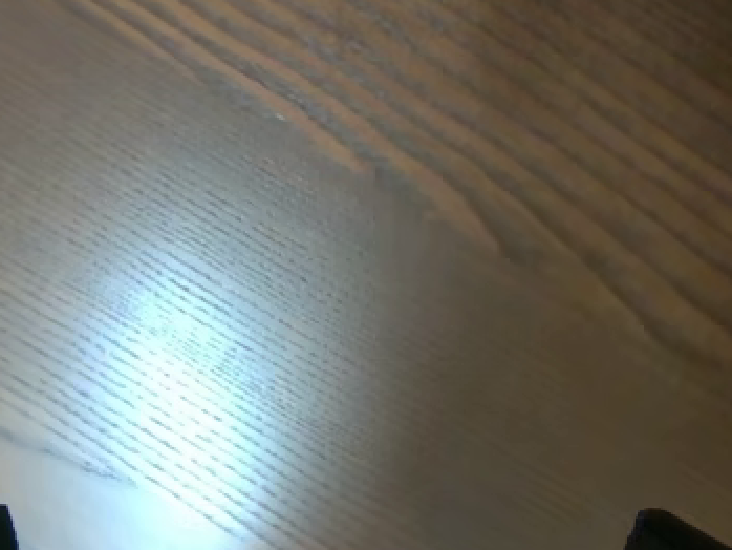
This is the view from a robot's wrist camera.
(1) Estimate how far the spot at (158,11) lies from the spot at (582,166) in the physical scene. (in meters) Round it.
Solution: 0.18 m.
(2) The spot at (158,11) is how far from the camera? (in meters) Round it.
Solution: 0.26 m.
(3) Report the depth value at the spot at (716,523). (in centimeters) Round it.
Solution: 31 cm.
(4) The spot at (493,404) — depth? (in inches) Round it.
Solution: 12 in.
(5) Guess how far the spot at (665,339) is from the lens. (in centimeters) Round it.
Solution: 29 cm.
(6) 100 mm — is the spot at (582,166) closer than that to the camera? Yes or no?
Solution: No.
